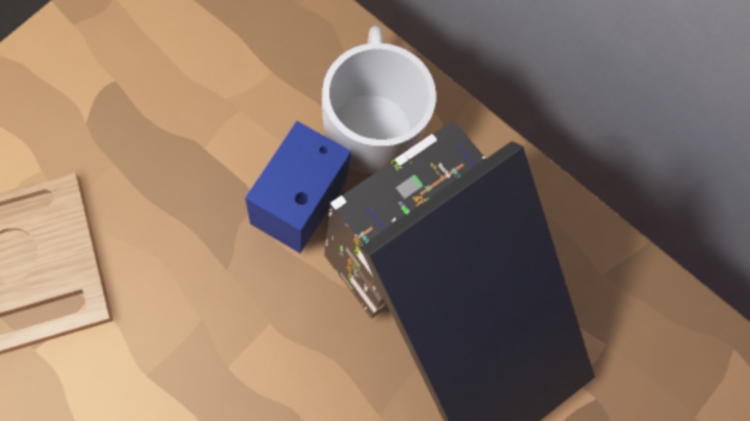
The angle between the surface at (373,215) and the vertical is 90 deg.
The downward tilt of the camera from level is 71 deg.
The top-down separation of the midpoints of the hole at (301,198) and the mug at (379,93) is 10.5 cm.
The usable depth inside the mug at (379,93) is 7.3 cm.
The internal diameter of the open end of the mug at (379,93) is 7.9 cm.
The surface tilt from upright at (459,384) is 43 deg.
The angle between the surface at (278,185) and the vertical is 90 deg.
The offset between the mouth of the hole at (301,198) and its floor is 1.3 cm.
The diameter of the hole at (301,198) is 1.0 cm.
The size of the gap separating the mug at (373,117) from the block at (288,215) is 0.6 cm.
